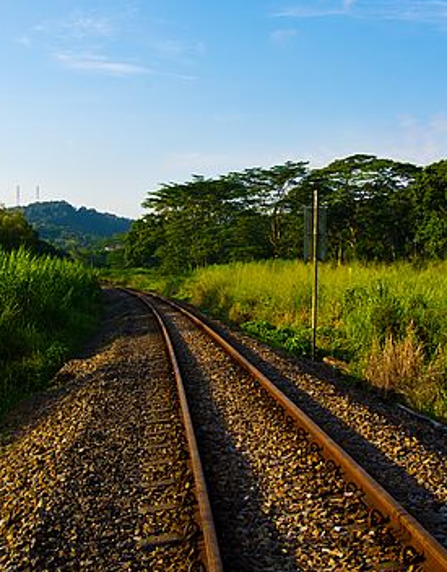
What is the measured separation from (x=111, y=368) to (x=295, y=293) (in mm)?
8037

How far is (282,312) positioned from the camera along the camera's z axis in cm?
1859

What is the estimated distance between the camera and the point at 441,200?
44.6 metres

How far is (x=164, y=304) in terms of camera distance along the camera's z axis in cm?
2795

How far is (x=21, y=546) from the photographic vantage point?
4486 millimetres

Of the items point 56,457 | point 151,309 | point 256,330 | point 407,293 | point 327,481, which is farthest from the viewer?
point 151,309

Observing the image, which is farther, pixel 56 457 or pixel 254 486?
pixel 56 457

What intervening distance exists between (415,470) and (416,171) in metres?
48.3

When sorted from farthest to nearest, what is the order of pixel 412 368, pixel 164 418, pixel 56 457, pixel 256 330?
pixel 256 330 → pixel 412 368 → pixel 164 418 → pixel 56 457

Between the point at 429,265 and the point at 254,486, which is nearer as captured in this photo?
the point at 254,486

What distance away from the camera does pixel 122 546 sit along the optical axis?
4.46 meters

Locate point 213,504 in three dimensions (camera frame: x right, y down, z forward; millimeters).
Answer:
(-64, 1570, 5080)

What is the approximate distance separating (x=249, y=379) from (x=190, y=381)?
33.7 inches

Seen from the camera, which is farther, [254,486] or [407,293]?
[407,293]

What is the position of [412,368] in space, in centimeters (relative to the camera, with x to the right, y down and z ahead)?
(274, 118, 980)

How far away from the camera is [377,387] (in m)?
10.0

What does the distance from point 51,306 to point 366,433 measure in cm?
1134

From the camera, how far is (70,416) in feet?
27.1

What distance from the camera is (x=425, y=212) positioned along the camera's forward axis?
45960 millimetres

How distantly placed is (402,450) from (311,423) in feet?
3.13

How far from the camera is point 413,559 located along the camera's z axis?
4010mm

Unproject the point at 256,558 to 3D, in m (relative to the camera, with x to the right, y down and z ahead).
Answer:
(0.20, 1.62, 4.22)

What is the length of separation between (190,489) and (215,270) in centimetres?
2800
